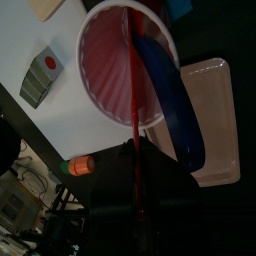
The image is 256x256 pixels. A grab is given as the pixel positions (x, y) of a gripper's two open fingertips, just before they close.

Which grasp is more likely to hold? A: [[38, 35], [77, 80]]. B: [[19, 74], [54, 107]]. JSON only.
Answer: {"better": "B", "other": "slips"}

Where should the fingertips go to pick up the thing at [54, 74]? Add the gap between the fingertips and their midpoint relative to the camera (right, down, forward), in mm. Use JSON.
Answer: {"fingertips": [[30, 61], [55, 91]], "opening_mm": 60, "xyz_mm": [-171, -78, 311]}

